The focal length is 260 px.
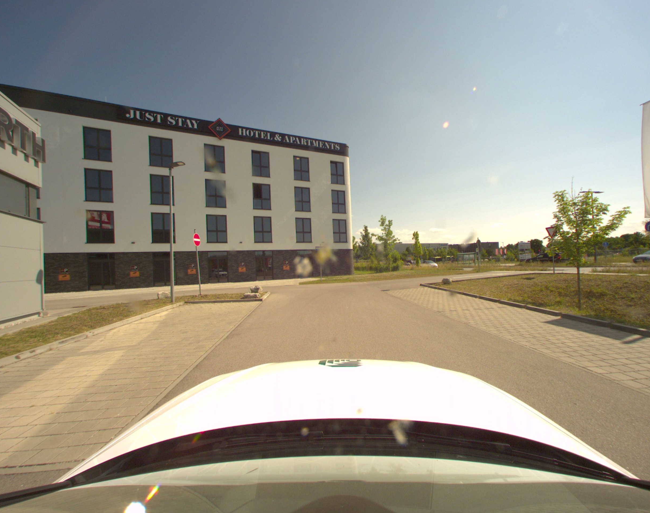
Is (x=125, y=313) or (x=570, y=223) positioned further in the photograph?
(x=570, y=223)

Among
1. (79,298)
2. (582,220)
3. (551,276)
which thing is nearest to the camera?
(582,220)

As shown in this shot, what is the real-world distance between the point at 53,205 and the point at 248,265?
14.2 metres

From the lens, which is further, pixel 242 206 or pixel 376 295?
pixel 242 206

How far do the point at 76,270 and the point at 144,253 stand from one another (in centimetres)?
437

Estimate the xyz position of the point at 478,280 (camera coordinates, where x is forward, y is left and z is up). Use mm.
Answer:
(15127, -9188, -1404)

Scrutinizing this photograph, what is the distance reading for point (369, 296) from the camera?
11.7 metres

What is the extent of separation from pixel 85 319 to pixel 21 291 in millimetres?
2438

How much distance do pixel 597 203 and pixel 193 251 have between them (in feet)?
83.8

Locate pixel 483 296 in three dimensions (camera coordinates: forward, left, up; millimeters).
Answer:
(10280, -6493, -1598)

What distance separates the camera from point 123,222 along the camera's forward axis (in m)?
21.4

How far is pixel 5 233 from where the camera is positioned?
7832 millimetres

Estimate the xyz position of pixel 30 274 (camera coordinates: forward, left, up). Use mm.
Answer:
(8765, 9425, -567)

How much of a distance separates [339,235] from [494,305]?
20934mm

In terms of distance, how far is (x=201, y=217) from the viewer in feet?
76.9

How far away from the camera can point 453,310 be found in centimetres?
784

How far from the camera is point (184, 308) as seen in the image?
979cm

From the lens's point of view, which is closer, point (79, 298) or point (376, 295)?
point (376, 295)

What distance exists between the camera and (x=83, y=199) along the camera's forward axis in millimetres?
20581

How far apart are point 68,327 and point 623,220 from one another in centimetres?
1792

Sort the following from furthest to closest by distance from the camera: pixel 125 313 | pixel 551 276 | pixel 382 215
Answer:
pixel 382 215 > pixel 551 276 > pixel 125 313

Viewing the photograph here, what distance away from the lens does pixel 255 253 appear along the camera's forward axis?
82.7 ft

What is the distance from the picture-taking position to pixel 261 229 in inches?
1014
